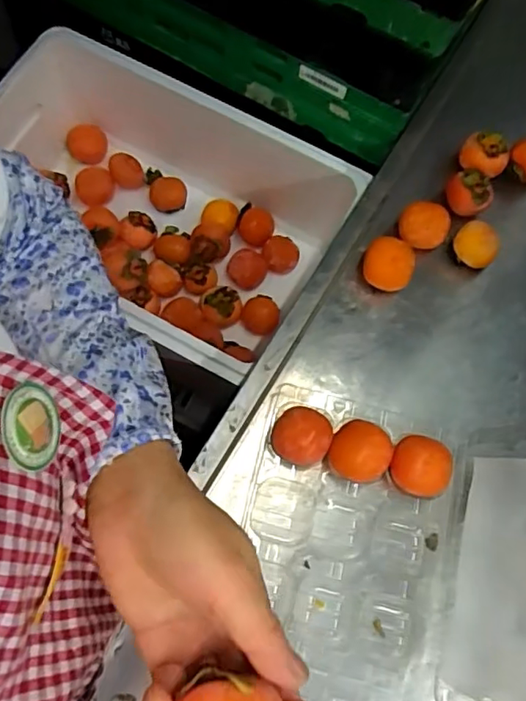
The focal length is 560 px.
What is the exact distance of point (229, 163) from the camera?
756 mm

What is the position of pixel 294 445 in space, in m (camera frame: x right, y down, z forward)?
(0.027, 0.082, 0.485)

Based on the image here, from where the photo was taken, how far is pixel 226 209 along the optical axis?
2.566ft

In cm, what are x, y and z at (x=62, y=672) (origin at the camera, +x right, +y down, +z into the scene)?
(-9.9, 15.9, 27.8)

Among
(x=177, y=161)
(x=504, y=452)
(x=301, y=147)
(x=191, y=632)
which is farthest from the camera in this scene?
(x=177, y=161)

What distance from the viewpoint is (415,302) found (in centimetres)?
58.9

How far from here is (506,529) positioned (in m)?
0.460

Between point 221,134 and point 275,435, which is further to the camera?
point 221,134

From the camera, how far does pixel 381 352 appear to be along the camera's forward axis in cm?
56.7

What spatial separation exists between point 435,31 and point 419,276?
9.13 inches

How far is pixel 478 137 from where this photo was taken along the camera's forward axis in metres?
0.610

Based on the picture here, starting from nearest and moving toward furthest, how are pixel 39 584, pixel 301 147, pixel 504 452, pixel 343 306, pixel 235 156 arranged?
pixel 39 584
pixel 504 452
pixel 343 306
pixel 301 147
pixel 235 156

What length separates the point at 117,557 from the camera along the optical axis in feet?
0.904

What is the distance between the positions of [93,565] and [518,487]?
337 mm

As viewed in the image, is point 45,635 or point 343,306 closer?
point 45,635

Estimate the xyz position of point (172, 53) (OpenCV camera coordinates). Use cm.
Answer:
(-11.6, -37.8, 70.1)

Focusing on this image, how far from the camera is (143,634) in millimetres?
283

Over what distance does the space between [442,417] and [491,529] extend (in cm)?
11.2

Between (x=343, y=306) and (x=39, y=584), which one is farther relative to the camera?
(x=343, y=306)

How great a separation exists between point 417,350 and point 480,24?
0.587 m

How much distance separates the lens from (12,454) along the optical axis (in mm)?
223

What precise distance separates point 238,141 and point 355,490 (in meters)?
0.451

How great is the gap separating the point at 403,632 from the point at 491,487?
0.145 meters
